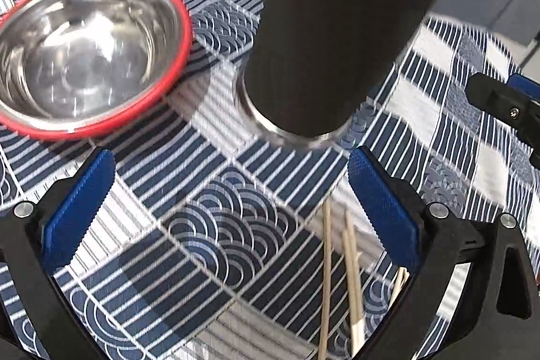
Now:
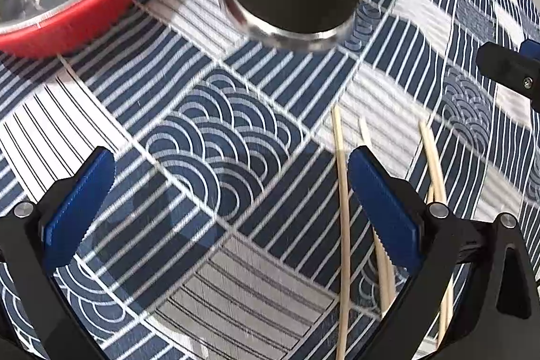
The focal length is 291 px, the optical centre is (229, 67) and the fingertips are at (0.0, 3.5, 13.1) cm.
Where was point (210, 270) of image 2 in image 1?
[217, 326]
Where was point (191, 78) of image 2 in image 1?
[208, 172]
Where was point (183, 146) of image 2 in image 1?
[200, 230]
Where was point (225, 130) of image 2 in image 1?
[235, 219]
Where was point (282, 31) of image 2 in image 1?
[288, 134]
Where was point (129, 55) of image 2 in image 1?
[153, 145]
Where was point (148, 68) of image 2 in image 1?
[170, 159]
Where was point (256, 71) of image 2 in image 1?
[262, 169]
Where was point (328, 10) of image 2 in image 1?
[330, 116]
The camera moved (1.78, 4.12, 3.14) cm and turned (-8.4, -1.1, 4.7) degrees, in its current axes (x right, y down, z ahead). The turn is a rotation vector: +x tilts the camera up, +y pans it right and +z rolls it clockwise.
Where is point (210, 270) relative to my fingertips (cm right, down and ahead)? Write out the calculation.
Same point in image 1: (217, 326)
Lens distortion: too large to triangulate
Depth by eye ≈ 12.3 cm
Right of the camera ≈ -1.0 cm
Down from the camera ≈ 10.5 cm
From the fingertips = (right, down, depth) - fingertips = (-1.0, 10.5, 12.3) - (0.0, 3.5, 13.1) = (-1.0, 7.0, -0.8) cm
Would the fingertips close on that exact spot? no
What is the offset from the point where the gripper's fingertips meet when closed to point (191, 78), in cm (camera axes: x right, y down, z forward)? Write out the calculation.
Same point in image 1: (208, 172)
Lens distortion: too large to triangulate
Depth by eye ≈ 18.4 cm
Right of the camera = (x - centre x) × depth / focal length = (191 - 229) × 18.4 / 291 = -2.4 cm
Down from the camera = (y - centre y) × depth / focal length = (78 - 67) × 18.4 / 291 = 0.7 cm
From the fingertips = (right, down, depth) - fingertips = (-2.4, 0.7, 18.4) - (0.0, 3.5, 13.1) = (-2.4, -2.8, 5.3) cm
Would the fingertips close on that exact spot? no
